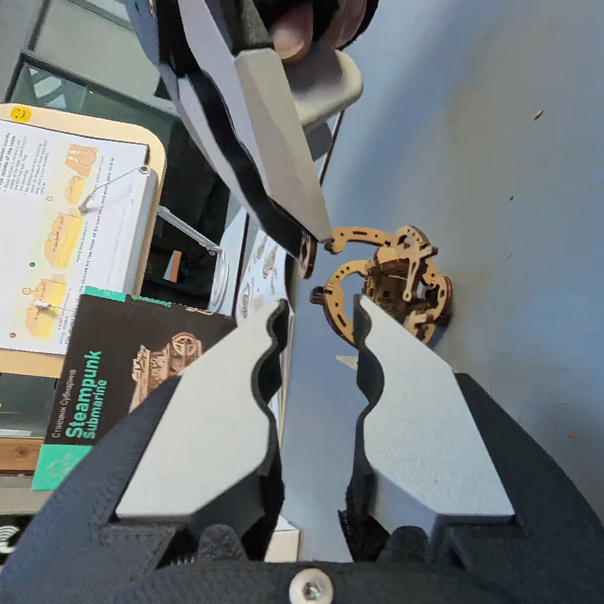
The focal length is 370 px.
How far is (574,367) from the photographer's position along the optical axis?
0.11 m

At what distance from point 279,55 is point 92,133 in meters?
0.48

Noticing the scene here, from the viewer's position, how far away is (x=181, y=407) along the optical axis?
3.34 inches

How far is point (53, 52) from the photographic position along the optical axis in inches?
168.35

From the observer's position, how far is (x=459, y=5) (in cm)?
20.2

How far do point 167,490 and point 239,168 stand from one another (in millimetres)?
137

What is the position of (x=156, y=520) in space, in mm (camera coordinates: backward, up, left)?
(-62, -38, 25)

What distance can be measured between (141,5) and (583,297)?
0.20m

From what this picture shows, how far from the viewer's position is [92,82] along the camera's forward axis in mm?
4364

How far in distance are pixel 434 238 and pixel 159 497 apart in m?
0.16

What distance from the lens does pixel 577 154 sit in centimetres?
12.2

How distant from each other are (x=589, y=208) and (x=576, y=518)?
9.8 centimetres

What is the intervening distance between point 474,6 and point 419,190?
0.292 feet

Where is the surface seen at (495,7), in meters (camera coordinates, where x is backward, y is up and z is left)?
(-0.176, 0.132, -0.089)

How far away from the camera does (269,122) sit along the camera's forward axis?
5.21 inches

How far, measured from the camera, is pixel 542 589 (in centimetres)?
4.8

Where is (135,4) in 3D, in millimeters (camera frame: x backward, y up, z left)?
(-179, 128, 71)

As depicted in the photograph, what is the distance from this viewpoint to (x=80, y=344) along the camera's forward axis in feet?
1.25
